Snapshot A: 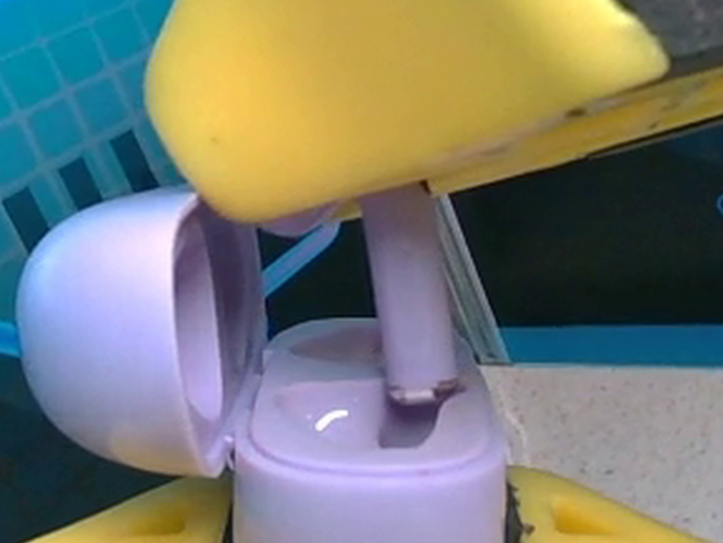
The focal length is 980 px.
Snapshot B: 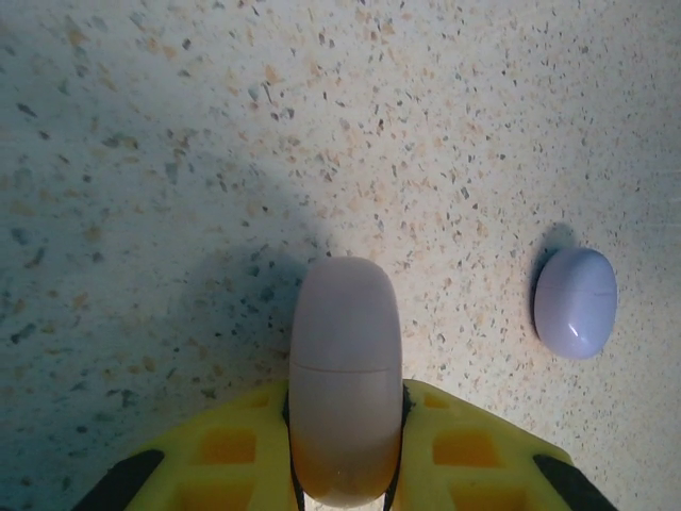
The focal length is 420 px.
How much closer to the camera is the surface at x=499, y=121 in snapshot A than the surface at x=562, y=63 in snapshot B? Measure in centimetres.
12.7 centimetres
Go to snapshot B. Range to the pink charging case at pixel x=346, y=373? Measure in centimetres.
about 7.1 centimetres
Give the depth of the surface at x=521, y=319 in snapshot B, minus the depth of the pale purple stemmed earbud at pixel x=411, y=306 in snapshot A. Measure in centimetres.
10.2 centimetres
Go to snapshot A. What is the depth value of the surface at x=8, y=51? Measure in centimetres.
about 57.7 centimetres
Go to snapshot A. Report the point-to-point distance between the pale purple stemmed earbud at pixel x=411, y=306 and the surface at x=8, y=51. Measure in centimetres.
about 56.4 centimetres
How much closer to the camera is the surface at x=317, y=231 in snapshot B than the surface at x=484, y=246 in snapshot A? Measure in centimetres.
72.6 centimetres
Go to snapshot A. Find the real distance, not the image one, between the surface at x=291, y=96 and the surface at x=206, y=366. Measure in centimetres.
about 2.2 centimetres
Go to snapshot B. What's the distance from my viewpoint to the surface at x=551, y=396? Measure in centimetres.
about 19.6 centimetres
